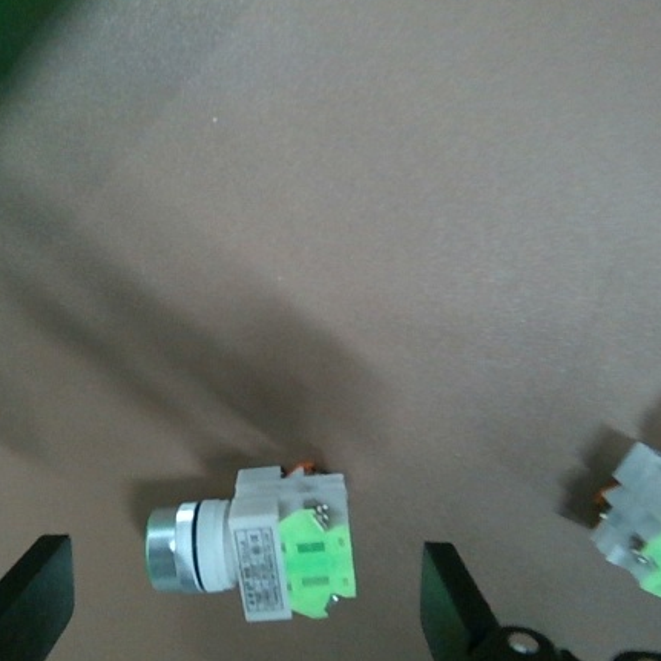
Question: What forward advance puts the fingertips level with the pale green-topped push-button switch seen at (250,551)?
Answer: Approximately 1 cm.

